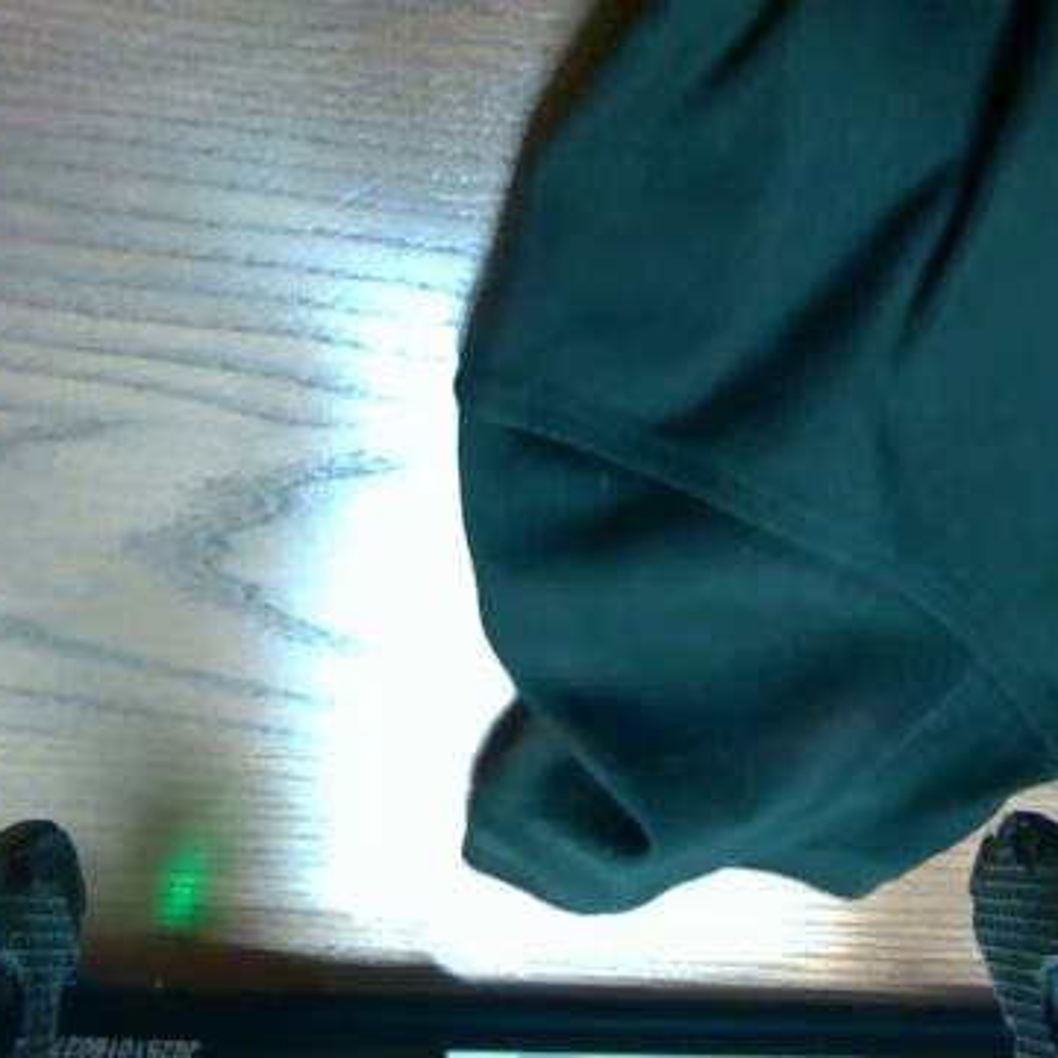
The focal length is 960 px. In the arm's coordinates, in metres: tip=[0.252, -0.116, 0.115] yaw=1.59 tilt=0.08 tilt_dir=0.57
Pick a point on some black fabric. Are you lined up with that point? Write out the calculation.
Black fabric: pixel (965, 368)
Where the gripper would land: (504, 399)
Offset right in the image ~ 0.099 m
Offset up in the image ~ 0.006 m
Image right, in the arm's axes = (cos(yaw), sin(yaw)) = (cos(1.59), sin(1.59)) = (-0.019, 1.000)
Image up, in the arm's axes = (-sin(yaw), cos(yaw)) = (-1.000, -0.019)
Move = offset right * image right + offset up * image up = 0.099 * (-0.019, 1.000) + 0.006 * (-1.000, -0.019) = (-0.008, 0.099) m
Goal = tip + move = (0.252, -0.116) + (-0.008, 0.099) = (0.244, -0.017) m
Distance to move = sqrt((-0.008)**2 + 0.099**2) = 0.099 m
Lined up (within 0.02 m)? 0.099 >= 0.02, so no
